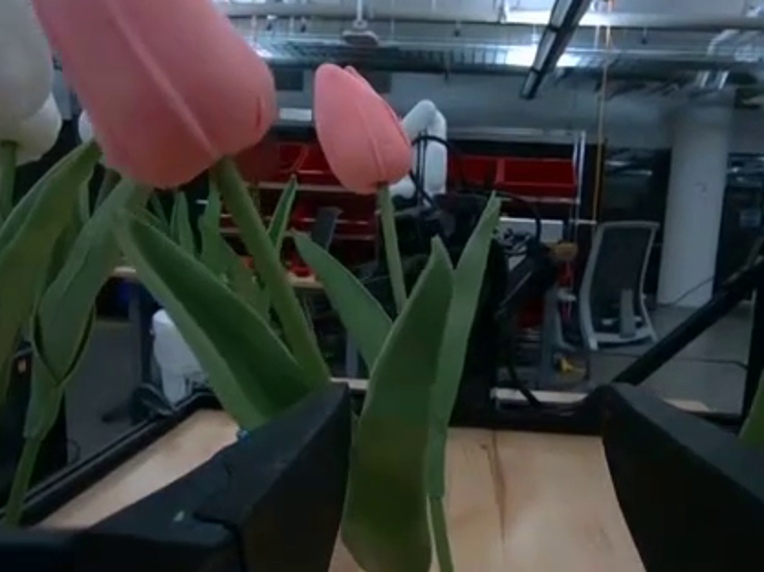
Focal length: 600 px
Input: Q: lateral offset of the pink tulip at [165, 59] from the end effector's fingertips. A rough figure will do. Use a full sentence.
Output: The horizontal offset in the image from the tool tip to the pink tulip at [165, 59] is 2 in left.
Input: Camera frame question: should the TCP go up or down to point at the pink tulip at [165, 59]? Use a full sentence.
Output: In image space, the end effector points at the pink tulip at [165, 59] after moving up.
